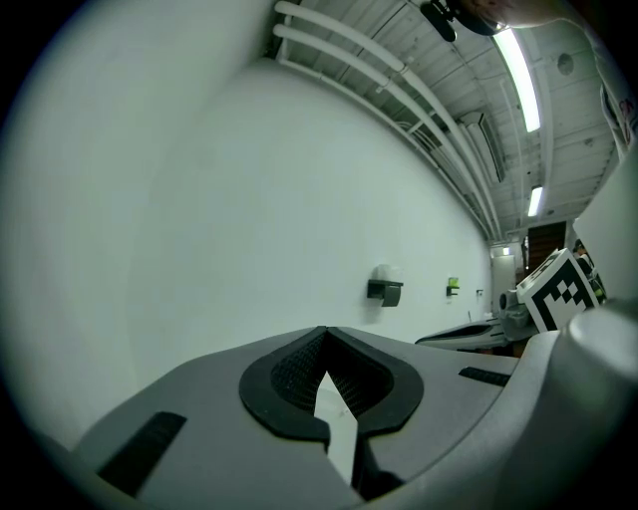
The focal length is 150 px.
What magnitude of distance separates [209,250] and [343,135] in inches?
39.48

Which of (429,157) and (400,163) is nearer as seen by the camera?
(400,163)

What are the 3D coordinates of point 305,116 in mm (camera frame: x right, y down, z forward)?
(-101, -838, 716)

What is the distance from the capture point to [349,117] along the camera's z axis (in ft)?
2.940

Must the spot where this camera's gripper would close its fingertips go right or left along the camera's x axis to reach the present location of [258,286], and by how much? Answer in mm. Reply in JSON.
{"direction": "left", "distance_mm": 248}

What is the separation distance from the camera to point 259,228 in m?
0.560

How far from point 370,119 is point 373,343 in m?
1.607

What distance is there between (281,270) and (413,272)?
913 mm

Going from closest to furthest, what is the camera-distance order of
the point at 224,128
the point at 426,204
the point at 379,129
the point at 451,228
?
the point at 224,128 < the point at 379,129 < the point at 426,204 < the point at 451,228

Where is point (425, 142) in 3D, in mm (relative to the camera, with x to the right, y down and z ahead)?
(1133, -1234, 1239)

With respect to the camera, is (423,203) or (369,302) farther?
(423,203)

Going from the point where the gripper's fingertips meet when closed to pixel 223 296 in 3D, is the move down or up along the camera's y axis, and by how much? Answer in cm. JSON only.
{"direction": "down", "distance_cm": 9.8}

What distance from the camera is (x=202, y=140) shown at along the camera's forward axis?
46.0 centimetres

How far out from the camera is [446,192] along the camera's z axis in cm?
158.3

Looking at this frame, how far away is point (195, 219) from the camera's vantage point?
1.474 ft

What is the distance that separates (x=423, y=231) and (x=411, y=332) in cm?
80.6

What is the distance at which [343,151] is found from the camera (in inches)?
31.90

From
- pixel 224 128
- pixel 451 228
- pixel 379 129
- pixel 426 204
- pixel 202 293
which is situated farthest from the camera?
pixel 451 228

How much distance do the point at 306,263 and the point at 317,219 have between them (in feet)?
0.687

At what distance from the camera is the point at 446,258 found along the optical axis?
4.318 ft

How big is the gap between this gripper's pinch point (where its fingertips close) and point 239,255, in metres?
0.516

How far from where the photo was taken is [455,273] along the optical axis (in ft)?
4.692

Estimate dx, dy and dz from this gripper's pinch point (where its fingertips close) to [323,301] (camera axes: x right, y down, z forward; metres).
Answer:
(-0.003, 0.156, 0.543)

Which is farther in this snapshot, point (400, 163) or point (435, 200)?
point (435, 200)

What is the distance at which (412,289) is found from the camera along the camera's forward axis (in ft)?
3.166

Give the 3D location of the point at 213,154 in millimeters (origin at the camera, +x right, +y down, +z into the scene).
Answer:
(-459, -423, 486)

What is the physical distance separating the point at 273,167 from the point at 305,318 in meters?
0.679
